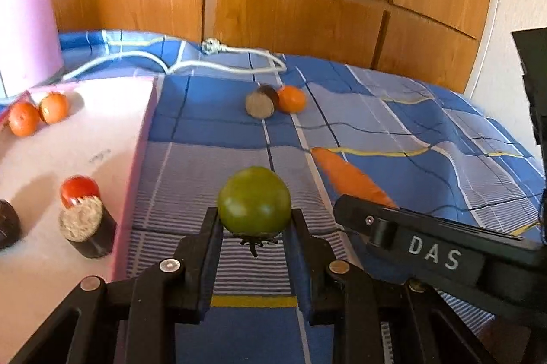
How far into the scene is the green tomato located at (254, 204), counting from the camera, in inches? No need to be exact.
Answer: Looks like 4 in.
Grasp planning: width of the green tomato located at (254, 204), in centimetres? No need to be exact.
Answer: About 3 cm, judging by the image.
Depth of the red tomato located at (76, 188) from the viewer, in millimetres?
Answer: Approximately 145 mm.
